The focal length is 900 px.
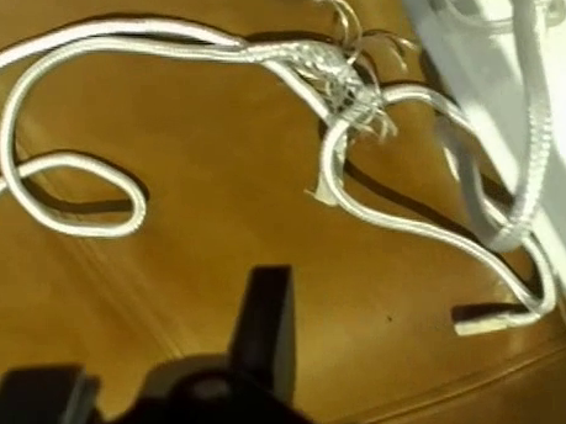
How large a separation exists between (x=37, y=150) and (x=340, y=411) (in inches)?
8.36

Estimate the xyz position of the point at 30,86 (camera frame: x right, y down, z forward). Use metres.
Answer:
(-0.112, -0.056, 0.419)

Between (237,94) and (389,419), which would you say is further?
(389,419)

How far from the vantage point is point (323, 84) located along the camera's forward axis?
16.06 inches

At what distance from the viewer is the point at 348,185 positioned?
1.440 feet

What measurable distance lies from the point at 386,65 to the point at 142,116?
11.5 cm

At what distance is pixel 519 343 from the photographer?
1.520 feet

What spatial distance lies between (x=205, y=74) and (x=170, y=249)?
0.098 m

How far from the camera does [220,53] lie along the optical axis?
1.306ft

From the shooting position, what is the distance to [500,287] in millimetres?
464

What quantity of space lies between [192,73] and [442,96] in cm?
11.4

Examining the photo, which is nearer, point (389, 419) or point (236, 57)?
point (236, 57)

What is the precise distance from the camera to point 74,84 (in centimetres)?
41.9

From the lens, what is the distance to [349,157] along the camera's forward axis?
1.413 feet

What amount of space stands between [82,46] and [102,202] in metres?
0.080

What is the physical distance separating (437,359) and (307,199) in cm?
11.7

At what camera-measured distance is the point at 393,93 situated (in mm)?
407

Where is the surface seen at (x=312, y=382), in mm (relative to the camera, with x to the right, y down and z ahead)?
(17, 94, 499)

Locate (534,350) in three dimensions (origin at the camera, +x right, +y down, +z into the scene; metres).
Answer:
(0.131, 0.072, 0.461)

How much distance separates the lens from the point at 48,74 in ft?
1.367
